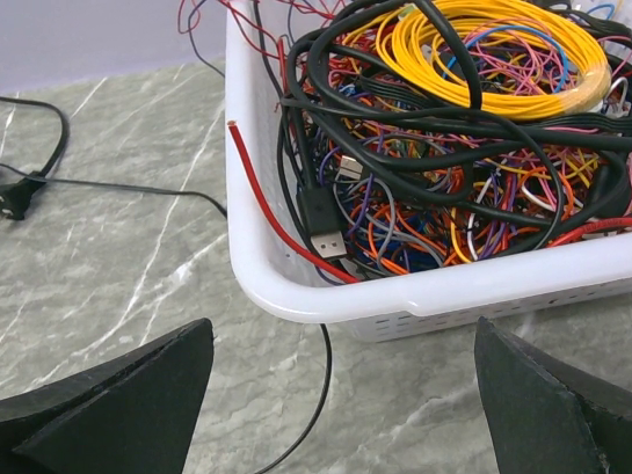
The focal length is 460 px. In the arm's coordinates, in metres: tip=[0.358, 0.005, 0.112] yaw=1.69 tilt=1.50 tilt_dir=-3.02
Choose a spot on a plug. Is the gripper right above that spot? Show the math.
Plug: pixel (12, 197)
Spot straight below the gripper: (371, 432)
Gap right in the image ≈ -0.271 m
Gap up in the image ≈ 0.175 m
Image right, in the arm's axes = (cos(yaw), sin(yaw)) = (cos(1.69), sin(1.69)) = (-0.119, 0.993)
Image up, in the arm's axes = (-sin(yaw), cos(yaw)) = (-0.993, -0.119)
Move = gap right · image right + gap up · image up = -0.271 · (-0.119, 0.993) + 0.175 · (-0.993, -0.119) = (-0.142, -0.290) m
New position = tip + move = (0.358, 0.005) + (-0.142, -0.290) = (0.216, -0.285) m
Distance to move = √((-0.142)² + (-0.290)²) = 0.323 m
Lined up (within 0.02 m)? 0.323 ≥ 0.02, so no
